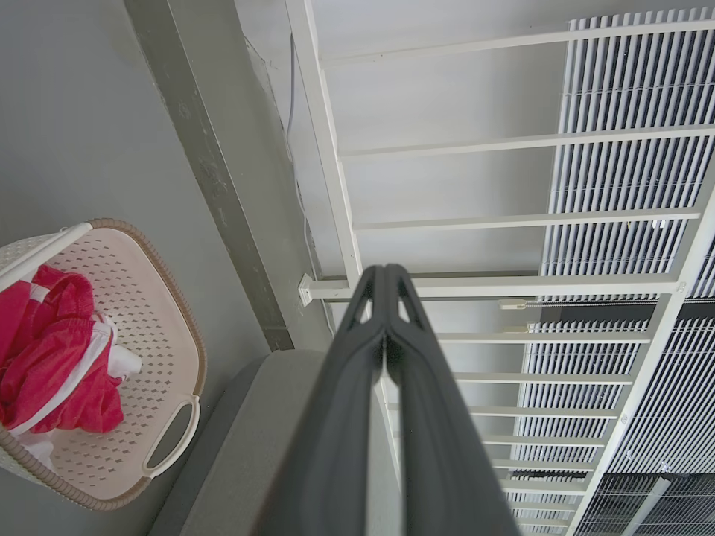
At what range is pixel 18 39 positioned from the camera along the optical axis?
0.39 meters

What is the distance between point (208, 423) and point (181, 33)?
65.0 centimetres

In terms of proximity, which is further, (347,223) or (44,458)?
(347,223)

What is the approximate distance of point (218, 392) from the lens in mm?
737

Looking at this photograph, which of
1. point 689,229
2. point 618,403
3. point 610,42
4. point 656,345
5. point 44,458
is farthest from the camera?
point 618,403

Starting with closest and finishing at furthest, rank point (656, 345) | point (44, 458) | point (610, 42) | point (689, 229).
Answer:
1. point (44, 458)
2. point (610, 42)
3. point (689, 229)
4. point (656, 345)

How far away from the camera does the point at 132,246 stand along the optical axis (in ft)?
1.29

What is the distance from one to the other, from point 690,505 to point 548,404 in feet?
3.27

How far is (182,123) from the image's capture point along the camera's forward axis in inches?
24.64

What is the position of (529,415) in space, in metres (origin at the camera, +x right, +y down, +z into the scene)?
(0.562, 0.483, 1.177)

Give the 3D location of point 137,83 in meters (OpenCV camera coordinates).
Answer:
(-0.343, -0.289, 0.553)

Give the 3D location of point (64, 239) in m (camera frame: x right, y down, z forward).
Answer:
(-0.250, -0.024, 0.308)

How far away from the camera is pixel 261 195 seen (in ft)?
2.60

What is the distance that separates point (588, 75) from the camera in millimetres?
626

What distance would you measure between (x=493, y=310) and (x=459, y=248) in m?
0.22

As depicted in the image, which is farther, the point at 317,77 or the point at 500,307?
the point at 500,307

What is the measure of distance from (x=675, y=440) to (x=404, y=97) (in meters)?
1.49

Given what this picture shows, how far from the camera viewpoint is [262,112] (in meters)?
0.80

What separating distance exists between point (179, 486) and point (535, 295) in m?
0.90

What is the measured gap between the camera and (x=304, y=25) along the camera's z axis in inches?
24.29

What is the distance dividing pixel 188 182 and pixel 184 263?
150 millimetres

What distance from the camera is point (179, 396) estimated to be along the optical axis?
48.0 cm

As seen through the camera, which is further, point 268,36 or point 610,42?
point 268,36
